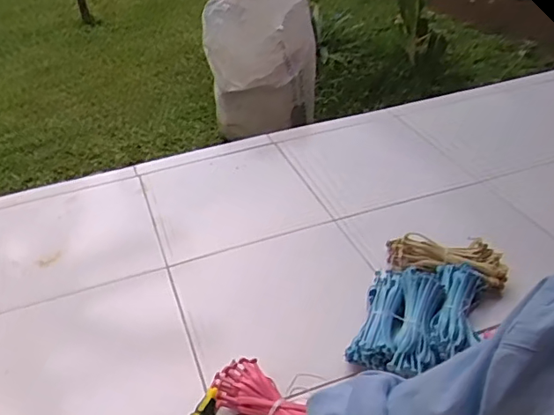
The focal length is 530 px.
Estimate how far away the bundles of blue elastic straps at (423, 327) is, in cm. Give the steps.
Endpoints: (352, 340), (479, 340)
True size ≈ 22.3 cm
Size in the image = 479 - 352 = 127 px
Depth = focal length × true size / size in the image = 530 × 22.3 / 127 = 93.1 cm
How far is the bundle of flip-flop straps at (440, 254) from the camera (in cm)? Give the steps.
Endpoints: (385, 244), (508, 268)
True size ≈ 24.4 cm
Size in the image = √((508 - 385)² + (268 - 244)²) = 125 px
Depth = focal length × true size / size in the image = 530 × 24.4 / 125 = 103.5 cm
